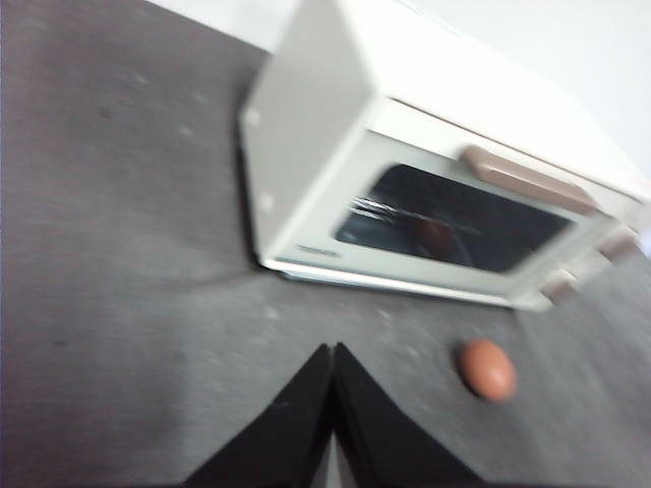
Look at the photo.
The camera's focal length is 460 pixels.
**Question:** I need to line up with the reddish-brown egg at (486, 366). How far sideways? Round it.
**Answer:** 0.14 metres right.

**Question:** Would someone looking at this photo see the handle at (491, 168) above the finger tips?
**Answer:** Yes.

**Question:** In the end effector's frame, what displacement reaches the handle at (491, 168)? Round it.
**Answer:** 0.10 metres right, then 0.01 metres up, then 0.20 metres forward.

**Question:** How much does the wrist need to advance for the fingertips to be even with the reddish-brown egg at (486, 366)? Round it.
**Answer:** 0.27 metres.

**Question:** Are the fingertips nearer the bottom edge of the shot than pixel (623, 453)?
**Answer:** No.

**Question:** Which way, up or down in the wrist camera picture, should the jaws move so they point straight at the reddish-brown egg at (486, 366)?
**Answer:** Down.

